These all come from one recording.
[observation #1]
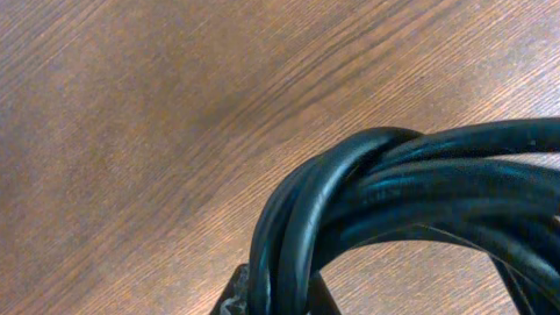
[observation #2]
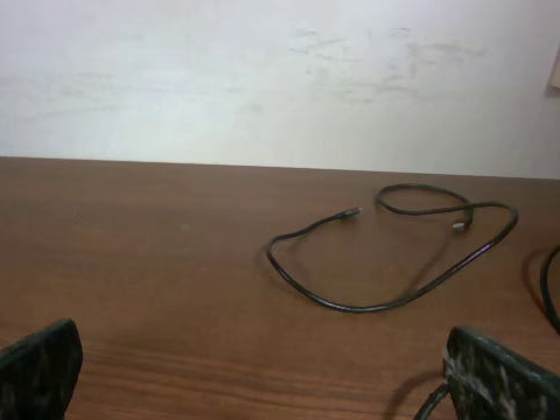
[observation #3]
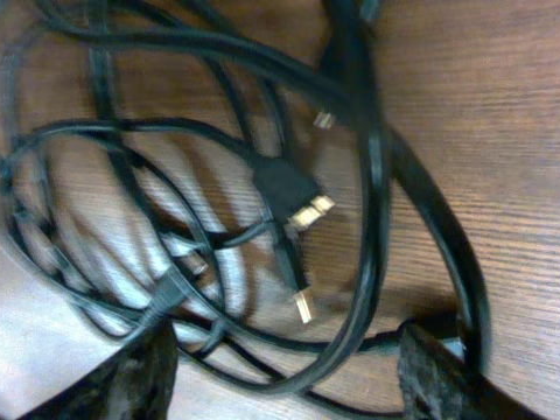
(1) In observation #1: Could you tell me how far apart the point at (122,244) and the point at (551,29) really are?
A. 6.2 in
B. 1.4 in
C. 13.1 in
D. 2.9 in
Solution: C. 13.1 in
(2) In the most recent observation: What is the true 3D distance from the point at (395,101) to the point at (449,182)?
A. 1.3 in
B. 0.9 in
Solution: A. 1.3 in
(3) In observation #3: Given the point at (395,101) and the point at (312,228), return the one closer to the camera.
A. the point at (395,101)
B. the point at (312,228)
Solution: A. the point at (395,101)
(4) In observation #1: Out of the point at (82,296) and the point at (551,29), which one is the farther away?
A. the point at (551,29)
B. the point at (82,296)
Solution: B. the point at (82,296)
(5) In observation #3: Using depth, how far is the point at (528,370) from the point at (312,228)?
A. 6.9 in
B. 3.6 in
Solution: B. 3.6 in
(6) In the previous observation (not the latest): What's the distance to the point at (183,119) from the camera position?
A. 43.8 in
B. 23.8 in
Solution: B. 23.8 in
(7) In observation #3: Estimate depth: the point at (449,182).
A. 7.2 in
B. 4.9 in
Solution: B. 4.9 in
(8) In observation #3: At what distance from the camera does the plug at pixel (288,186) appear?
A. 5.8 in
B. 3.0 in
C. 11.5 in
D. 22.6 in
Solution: A. 5.8 in
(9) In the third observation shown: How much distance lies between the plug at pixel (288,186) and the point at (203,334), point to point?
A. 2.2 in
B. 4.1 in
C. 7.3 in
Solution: B. 4.1 in
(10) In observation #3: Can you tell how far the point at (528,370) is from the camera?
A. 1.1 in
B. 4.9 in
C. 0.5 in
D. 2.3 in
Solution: B. 4.9 in
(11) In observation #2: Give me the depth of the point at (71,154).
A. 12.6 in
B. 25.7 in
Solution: B. 25.7 in
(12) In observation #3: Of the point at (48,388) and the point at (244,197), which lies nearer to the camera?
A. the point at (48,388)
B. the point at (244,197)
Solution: B. the point at (244,197)
